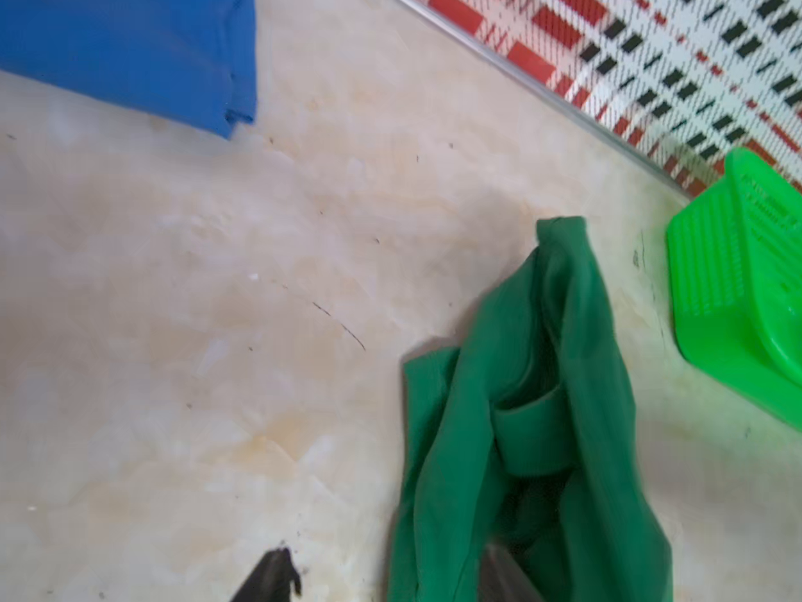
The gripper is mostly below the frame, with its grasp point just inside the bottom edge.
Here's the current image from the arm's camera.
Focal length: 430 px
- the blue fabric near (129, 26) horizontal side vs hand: Left.
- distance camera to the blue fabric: 23.9 cm.
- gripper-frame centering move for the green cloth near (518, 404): 10.1 cm to the right, 9.6 cm down.
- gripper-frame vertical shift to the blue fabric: 12.1 cm up.
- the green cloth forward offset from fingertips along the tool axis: 19.2 cm.
